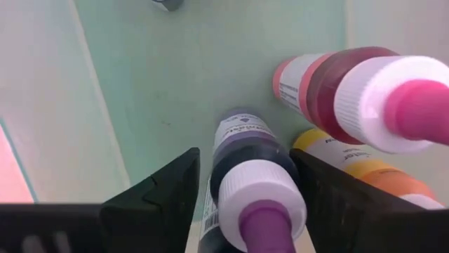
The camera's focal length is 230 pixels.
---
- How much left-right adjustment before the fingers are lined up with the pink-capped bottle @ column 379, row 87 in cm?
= right 3.0
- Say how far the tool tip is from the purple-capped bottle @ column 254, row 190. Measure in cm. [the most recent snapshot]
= 4.2
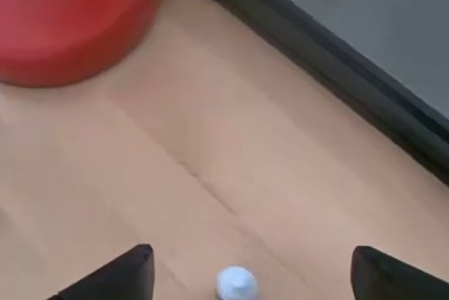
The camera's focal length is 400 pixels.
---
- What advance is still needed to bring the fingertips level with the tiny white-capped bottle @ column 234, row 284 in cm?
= 7.4
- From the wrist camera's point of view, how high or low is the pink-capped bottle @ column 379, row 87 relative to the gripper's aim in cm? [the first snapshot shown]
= up 4.5
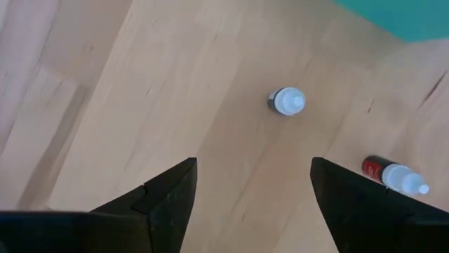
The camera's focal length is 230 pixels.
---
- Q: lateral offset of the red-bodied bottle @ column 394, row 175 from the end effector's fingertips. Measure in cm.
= right 10.7
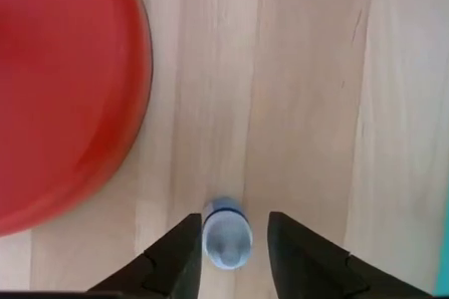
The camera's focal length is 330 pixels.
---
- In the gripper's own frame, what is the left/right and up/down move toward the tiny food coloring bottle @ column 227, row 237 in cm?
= left 0.4, then down 0.4
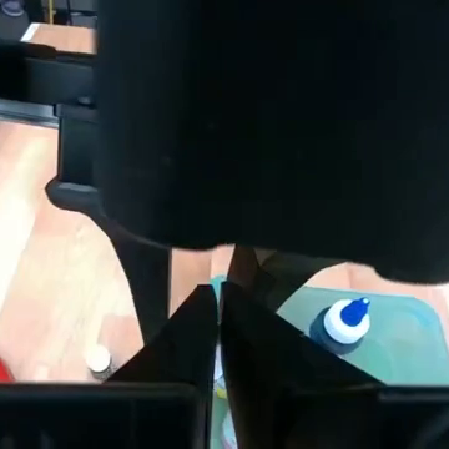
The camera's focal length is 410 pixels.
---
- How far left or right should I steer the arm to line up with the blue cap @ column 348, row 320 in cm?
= right 10.3
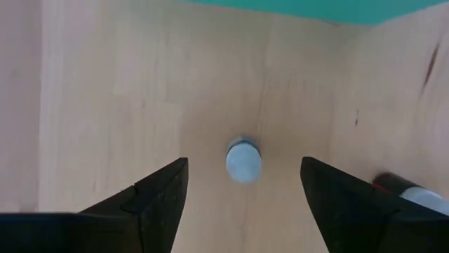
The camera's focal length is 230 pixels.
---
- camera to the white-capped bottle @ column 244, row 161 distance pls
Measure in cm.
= 11.2
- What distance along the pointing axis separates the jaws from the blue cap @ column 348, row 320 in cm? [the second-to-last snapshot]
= 13.8
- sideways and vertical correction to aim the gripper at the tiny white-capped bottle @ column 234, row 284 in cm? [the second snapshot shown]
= left 0.0, then down 4.7
